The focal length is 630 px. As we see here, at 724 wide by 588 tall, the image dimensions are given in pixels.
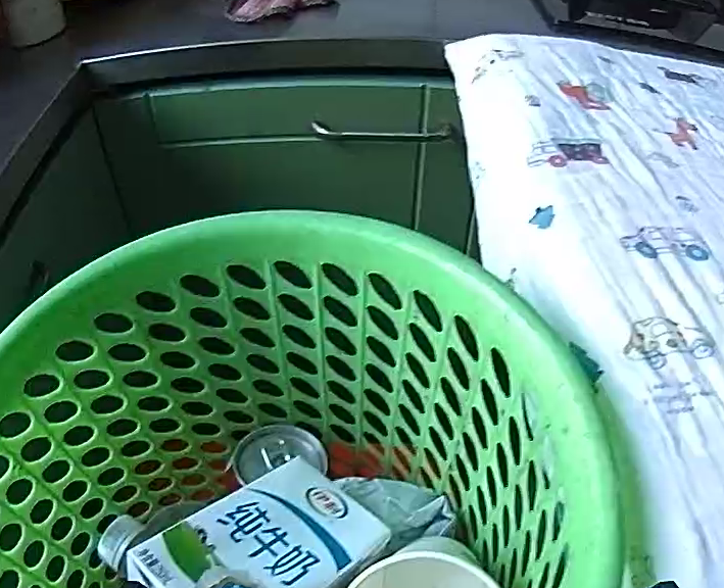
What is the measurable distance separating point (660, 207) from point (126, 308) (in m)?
0.289

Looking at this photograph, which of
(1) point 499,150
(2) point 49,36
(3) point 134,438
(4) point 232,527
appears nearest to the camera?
(4) point 232,527

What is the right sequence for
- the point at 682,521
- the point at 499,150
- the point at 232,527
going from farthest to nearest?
the point at 499,150, the point at 232,527, the point at 682,521

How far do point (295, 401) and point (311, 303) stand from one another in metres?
0.076

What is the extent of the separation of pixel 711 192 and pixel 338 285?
0.237 metres

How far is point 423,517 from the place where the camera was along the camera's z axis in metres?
0.307

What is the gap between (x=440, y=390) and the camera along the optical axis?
0.306m

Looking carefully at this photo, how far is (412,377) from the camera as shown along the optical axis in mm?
317

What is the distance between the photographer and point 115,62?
528 mm

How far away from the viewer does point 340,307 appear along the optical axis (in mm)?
313

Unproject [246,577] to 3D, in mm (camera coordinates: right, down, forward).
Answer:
(-48, 113, 234)

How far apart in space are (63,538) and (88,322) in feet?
0.356

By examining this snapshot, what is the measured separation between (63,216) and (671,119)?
0.494 m

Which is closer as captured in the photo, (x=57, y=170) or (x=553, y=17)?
(x=57, y=170)

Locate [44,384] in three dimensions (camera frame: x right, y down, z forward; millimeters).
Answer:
(-150, 37, 269)

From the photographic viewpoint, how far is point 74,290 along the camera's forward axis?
0.269 meters

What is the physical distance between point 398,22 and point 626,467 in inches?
18.19

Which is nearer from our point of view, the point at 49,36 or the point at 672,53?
the point at 672,53

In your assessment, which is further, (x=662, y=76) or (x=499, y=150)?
(x=662, y=76)

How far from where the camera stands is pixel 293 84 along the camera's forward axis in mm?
557

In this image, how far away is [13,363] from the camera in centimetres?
24.9

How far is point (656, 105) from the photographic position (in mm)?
420

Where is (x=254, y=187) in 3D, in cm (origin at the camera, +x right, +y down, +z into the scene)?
(-10.9, -11.1, 63.4)
